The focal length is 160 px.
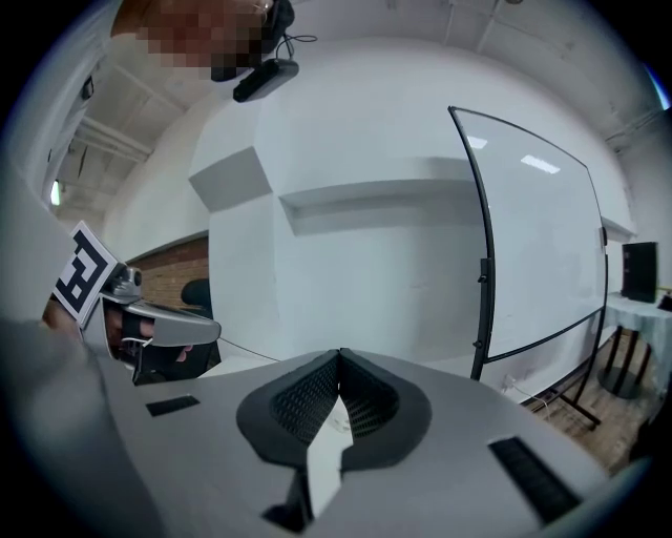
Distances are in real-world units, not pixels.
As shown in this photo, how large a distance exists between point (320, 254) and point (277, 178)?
0.381 metres

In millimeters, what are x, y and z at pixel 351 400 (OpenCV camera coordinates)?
(8, 86, 86)

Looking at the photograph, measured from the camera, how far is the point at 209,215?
2.071 feet

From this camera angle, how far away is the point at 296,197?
0.615 metres

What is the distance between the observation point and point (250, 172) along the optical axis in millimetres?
502

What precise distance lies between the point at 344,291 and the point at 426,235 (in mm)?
442

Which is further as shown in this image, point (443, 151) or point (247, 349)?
point (247, 349)

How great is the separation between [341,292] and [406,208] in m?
0.479

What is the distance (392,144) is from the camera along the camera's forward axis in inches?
20.33

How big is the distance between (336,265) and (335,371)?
2.032 feet

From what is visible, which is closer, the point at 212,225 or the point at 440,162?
the point at 440,162

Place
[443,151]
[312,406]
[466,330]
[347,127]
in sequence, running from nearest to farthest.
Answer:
[312,406] < [443,151] < [347,127] < [466,330]

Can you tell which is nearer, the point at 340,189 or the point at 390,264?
the point at 340,189

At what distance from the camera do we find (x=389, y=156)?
0.520 m

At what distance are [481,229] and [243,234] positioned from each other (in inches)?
42.29

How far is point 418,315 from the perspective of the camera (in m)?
0.651

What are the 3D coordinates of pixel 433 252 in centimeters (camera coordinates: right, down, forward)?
(41.7, -7.2, 63.6)

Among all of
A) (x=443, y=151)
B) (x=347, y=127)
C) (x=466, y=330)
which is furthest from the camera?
(x=466, y=330)

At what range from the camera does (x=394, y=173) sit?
0.521 m

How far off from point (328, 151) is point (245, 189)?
370 mm

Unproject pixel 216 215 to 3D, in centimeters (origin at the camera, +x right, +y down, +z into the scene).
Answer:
(-57.4, -25.1, 62.3)

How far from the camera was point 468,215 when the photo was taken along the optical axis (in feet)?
1.962

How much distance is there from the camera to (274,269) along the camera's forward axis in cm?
57.5
